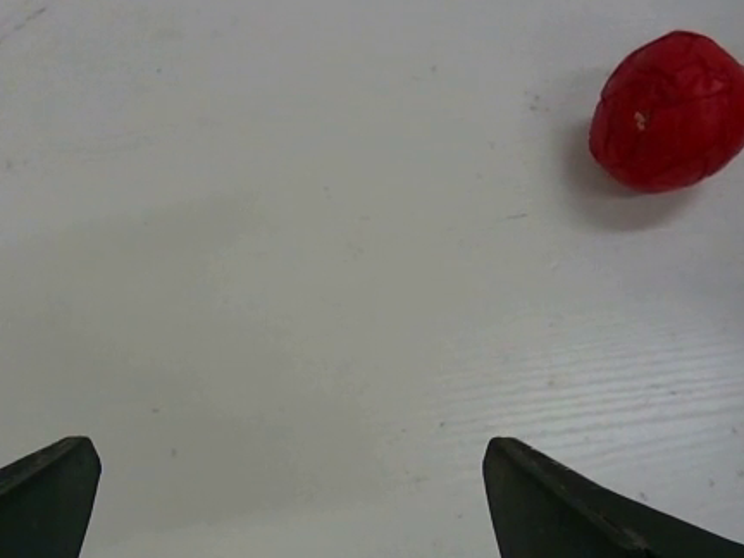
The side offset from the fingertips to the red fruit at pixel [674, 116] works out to 161 millimetres right.
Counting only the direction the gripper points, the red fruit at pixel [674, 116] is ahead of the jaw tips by 184 millimetres.
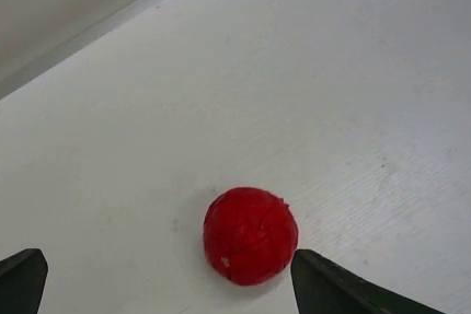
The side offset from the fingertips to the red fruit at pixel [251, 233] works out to 52 millimetres right.
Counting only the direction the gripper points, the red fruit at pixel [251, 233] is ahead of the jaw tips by 84 millimetres.
